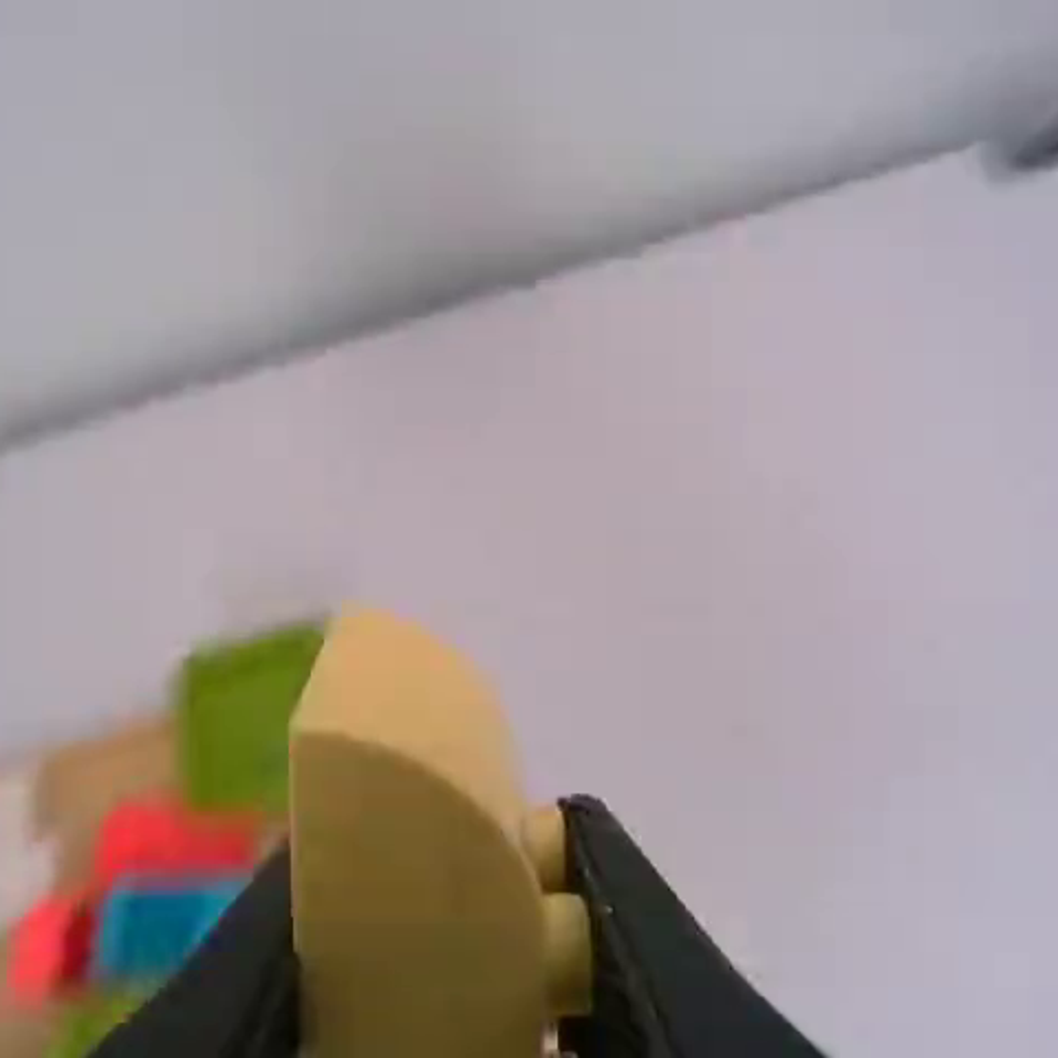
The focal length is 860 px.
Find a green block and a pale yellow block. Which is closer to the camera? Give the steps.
Green block: at (243, 724), depth ≈ 33.2 cm
Pale yellow block: at (419, 884), depth ≈ 6.9 cm
Compare the depths: 6.9 < 33.2
Answer: pale yellow block
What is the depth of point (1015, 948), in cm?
27.5
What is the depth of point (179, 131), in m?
0.370
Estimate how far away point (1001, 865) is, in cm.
28.7
